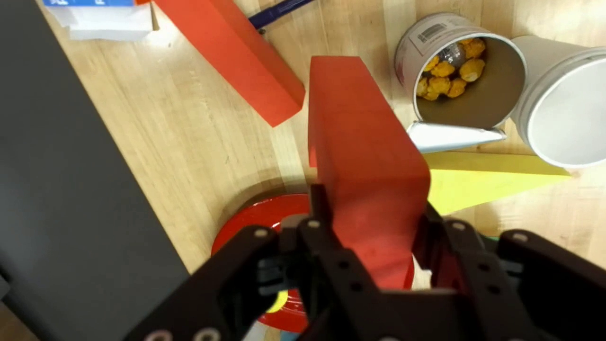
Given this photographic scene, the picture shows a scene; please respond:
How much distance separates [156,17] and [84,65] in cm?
9.9

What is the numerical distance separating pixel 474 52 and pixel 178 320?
0.958ft

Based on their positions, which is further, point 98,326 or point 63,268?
point 98,326

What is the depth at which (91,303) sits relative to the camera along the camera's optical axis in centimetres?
212.0

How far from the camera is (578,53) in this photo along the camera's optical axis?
8.63 inches

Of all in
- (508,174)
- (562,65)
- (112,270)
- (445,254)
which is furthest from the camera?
(112,270)

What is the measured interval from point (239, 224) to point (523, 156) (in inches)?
12.48

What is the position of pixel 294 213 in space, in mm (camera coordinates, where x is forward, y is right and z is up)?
(412, -10, -51)

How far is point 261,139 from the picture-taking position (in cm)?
38.0

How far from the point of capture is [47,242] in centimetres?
182.8

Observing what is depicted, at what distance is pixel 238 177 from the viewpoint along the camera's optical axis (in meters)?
0.411

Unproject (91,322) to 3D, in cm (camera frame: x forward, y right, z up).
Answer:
(224.5, -137.1, -98.5)

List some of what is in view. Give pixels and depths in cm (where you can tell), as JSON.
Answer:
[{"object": "red notched block", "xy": [350, 118], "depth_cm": 15.9}, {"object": "yellow wedge", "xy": [488, 184], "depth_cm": 34.0}, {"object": "open can", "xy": [494, 94], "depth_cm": 26.8}, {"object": "red plate", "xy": [250, 222]}]

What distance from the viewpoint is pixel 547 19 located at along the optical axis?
0.292 metres

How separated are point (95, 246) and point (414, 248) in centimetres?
203.9

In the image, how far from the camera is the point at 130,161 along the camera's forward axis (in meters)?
0.416

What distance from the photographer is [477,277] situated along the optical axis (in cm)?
9.1

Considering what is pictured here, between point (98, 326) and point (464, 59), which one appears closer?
point (464, 59)
